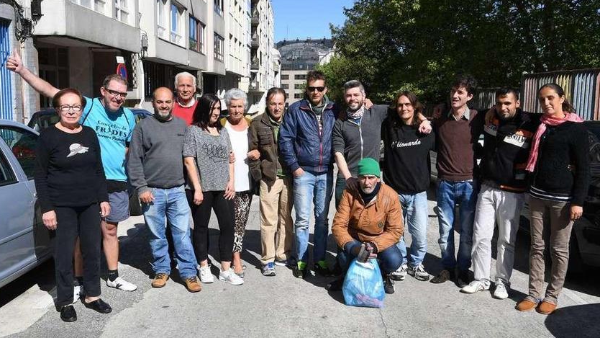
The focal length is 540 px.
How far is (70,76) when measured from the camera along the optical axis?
56.1 feet

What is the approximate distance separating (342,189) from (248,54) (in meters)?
50.5

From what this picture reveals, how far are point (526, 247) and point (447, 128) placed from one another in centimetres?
260

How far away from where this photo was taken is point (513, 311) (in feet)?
15.2

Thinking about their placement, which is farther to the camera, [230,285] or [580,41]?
[580,41]

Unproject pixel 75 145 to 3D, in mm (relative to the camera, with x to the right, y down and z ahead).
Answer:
(-1758, -186, 4261)

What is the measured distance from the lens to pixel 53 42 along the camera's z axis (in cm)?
1475

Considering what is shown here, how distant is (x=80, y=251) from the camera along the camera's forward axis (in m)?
4.79

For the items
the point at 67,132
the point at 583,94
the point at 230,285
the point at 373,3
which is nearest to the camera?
the point at 67,132

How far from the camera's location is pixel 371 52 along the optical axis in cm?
4111

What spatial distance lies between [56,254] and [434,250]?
433cm

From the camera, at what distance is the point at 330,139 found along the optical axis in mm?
5440

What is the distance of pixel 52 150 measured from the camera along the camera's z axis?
418 centimetres

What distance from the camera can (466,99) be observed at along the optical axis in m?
5.08

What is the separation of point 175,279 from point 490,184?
320 centimetres

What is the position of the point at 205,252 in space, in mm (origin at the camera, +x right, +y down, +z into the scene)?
(-930, 821, 5320)

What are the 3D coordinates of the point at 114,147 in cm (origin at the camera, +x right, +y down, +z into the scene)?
(-168, -20, 491)

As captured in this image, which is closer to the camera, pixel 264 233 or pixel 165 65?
pixel 264 233

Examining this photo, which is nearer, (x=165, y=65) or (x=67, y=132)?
(x=67, y=132)

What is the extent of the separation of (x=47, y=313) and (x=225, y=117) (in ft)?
7.83

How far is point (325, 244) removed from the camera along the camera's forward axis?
18.7 ft

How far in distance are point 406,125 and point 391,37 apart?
32547 mm

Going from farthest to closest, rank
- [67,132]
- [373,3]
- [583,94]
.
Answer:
[373,3], [583,94], [67,132]
